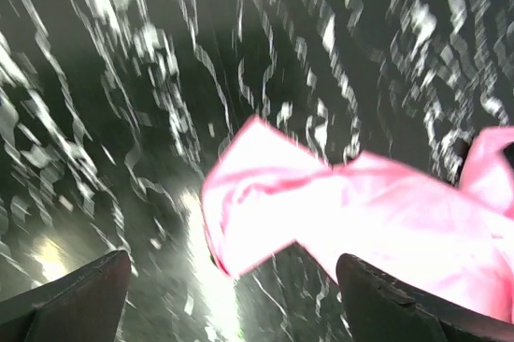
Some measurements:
[request] If the end effector travels 0.3 m straight along where it's pointed, does it stop short of the pink cloth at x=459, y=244?
[reply] No.
[request] left or right for the pink cloth
[reply] right
